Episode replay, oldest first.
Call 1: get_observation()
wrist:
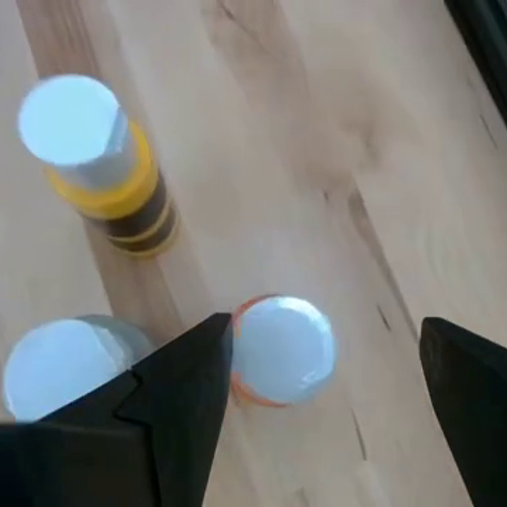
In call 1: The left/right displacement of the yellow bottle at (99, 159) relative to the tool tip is 61 millimeters to the left.
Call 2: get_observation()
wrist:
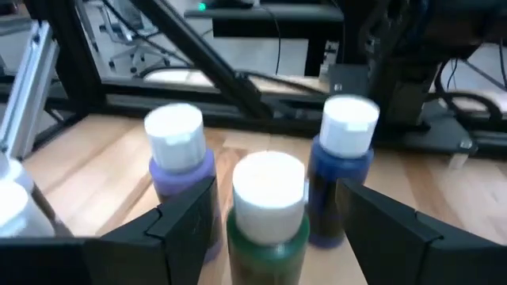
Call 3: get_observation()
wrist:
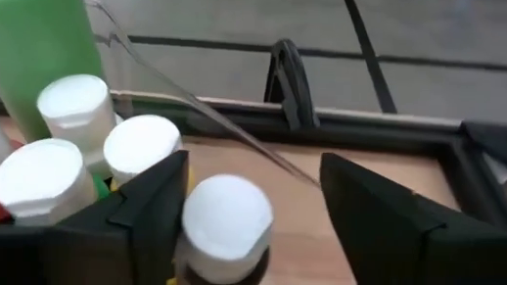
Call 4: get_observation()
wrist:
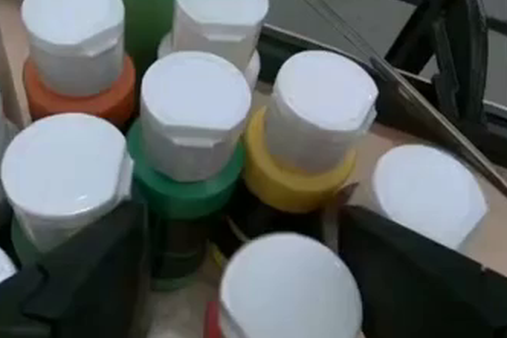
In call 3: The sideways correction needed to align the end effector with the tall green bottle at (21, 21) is 86 millimeters to the left.
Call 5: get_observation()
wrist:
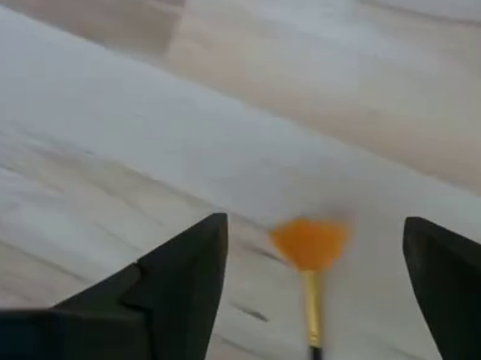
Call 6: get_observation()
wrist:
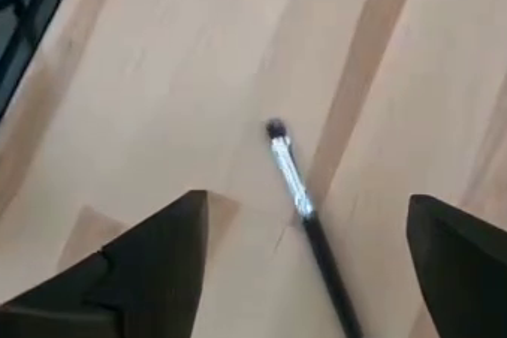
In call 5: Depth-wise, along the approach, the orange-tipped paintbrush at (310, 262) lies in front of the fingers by 44 millimeters.
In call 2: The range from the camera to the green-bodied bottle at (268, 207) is 83 millimeters.
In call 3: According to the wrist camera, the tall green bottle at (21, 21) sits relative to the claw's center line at 46 millimeters up.
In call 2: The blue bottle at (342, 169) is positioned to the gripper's right.
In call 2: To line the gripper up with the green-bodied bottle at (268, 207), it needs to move 6 millimeters to the left.
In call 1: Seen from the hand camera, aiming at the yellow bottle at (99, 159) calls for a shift up.
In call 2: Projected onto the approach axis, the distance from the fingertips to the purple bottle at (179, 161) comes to 14 millimeters.
